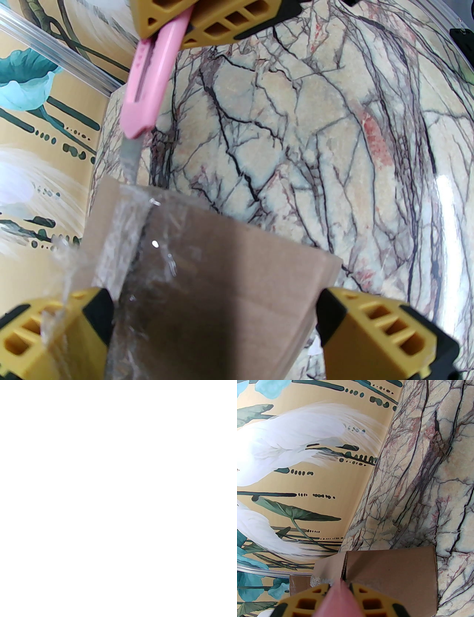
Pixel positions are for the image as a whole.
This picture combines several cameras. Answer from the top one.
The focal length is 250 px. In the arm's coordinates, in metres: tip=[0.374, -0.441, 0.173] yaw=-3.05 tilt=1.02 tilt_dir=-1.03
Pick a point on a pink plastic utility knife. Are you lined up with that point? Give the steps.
Pink plastic utility knife: at (147, 86)
Going straight down, the gripper lands at: (299, 281)
Gap right in the image ≈ -0.003 m
Gap up in the image ≈ 0.084 m
Image right, in the arm's axes = (cos(yaw), sin(yaw)) = (cos(-3.05), sin(-3.05)) = (-0.996, -0.091)
Image up, in the arm's axes = (-sin(yaw), cos(yaw)) = (0.091, -0.996)
Move = gap right * image right + gap up * image up = -0.003 * (-0.996, -0.091) + 0.084 * (0.091, -0.996) = (0.011, -0.083) m
Target = tip + move = (0.374, -0.441) + (0.011, -0.083) = (0.385, -0.524) m
Length of the move = sqrt(0.011^2 + (-0.083)^2) = 0.084 m
Lined up (within 0.02 m)? 0.084 >= 0.02, so no
